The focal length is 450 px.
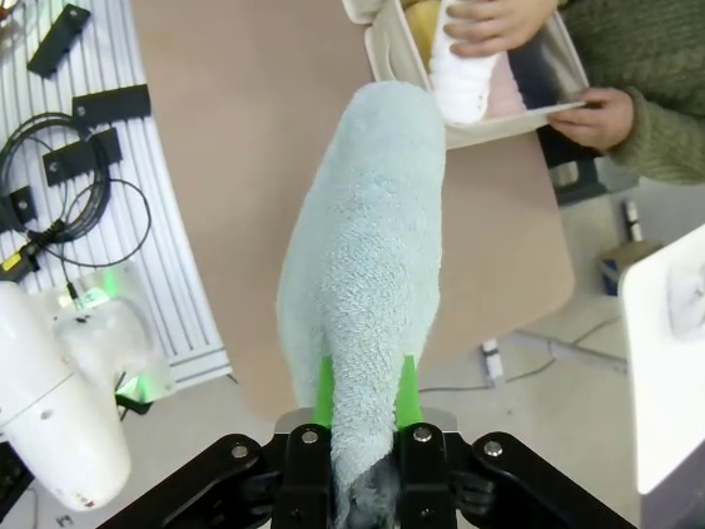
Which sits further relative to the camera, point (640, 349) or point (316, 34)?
point (640, 349)

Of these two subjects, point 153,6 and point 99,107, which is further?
point 99,107

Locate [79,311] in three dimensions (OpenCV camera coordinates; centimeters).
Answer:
(-40.2, 6.9, 58.4)

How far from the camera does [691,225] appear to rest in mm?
2067

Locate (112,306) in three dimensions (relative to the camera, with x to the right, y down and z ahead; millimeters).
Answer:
(-377, 66, 645)

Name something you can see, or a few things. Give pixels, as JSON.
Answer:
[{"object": "grey-teal towel", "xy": [363, 233]}]

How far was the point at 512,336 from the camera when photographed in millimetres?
1499

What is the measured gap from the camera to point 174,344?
73.3cm

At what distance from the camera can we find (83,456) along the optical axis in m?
0.353

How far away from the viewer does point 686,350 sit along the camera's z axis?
869 mm

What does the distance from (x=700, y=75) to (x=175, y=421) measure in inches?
66.10

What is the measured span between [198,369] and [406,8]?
66.7 centimetres

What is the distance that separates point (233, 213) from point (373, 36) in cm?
33.5

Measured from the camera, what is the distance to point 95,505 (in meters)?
0.359

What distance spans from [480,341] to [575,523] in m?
0.666

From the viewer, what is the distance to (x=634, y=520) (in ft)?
6.822

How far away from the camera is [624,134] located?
0.538 meters

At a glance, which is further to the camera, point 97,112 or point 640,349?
point 640,349
